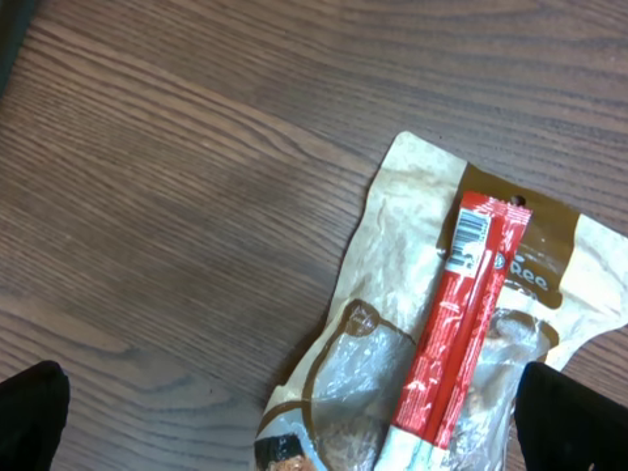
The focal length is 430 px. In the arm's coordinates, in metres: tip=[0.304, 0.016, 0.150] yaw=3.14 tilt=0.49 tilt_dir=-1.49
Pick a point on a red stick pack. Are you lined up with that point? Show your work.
Red stick pack: at (492, 221)
Where the gripper would land: (296, 302)
Offset right in the picture ~ 0.099 m
Offset up in the picture ~ 0.046 m
Picture right, in the arm's axes = (cos(yaw), sin(yaw)) = (cos(3.14), sin(3.14)) = (-1.000, 0.002)
Picture up, in the arm's axes = (-sin(yaw), cos(yaw)) = (-0.002, -1.000)
Move = offset right * picture right + offset up * picture up = 0.099 * (-1.000, 0.002) + 0.046 * (-0.002, -1.000) = (-0.099, -0.046) m
Target = tip + move = (0.304, 0.016) + (-0.099, -0.046) = (0.205, -0.030) m
Length of the move = sqrt((-0.099)**2 + (-0.046)**2) = 0.109 m
Lined up (within 0.02 m)? 0.109 >= 0.02, so no
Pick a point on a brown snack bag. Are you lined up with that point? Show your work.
Brown snack bag: at (565, 301)
Where the gripper would land: (296, 302)
Offset right in the picture ~ 0.143 m
Offset up in the picture ~ 0.005 m
Picture right, in the arm's axes = (cos(yaw), sin(yaw)) = (cos(3.14), sin(3.14)) = (-1.000, 0.002)
Picture up, in the arm's axes = (-sin(yaw), cos(yaw)) = (-0.002, -1.000)
Move = offset right * picture right + offset up * picture up = 0.143 * (-1.000, 0.002) + 0.005 * (-0.002, -1.000) = (-0.143, -0.005) m
Target = tip + move = (0.304, 0.016) + (-0.143, -0.005) = (0.161, 0.011) m
Length of the move = sqrt((-0.143)**2 + (-0.005)**2) = 0.143 m
Lined up (within 0.02 m)? 0.143 >= 0.02, so no
